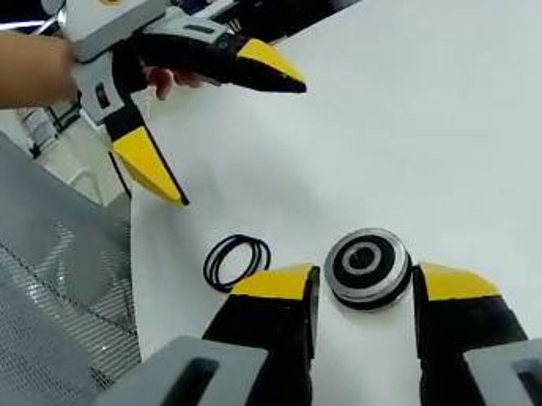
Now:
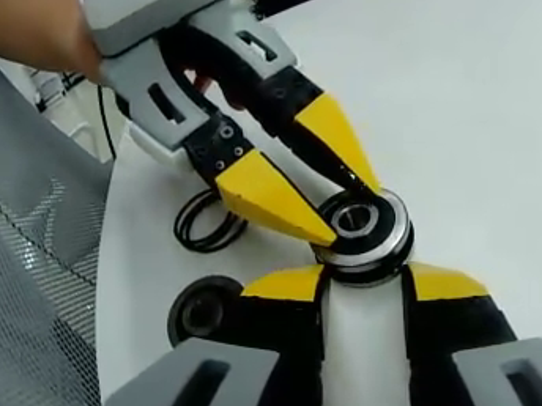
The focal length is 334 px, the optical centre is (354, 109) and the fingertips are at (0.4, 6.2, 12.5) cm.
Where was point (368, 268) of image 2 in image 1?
[374, 298]
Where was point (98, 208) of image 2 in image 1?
[121, 257]
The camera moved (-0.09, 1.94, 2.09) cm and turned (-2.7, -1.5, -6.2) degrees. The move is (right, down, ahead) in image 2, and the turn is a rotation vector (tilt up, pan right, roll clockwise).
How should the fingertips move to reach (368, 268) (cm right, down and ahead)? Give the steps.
Same point in image 1: (374, 298)
Lens distortion: too large to triangulate
Estimated depth ≈ 11.6 cm
Right of the camera ≈ 0.5 cm
Down from the camera ≈ 6.0 cm
Offset = (right, down, depth) − fingertips = (0.5, 6.0, 11.6) − (0.4, 6.2, 12.5) = (0.1, -0.2, -0.9) cm
Between the fingers? yes
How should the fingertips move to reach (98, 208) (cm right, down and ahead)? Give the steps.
Same point in image 1: (121, 257)
Lens distortion: too large to triangulate
Estimated depth ≈ 21.9 cm
Right of the camera ≈ -22.5 cm
Down from the camera ≈ 8.7 cm
Offset = (right, down, depth) − fingertips = (-22.5, 8.7, 21.9) − (0.4, 6.2, 12.5) = (-22.9, 2.5, 9.4) cm
Between the fingers? no
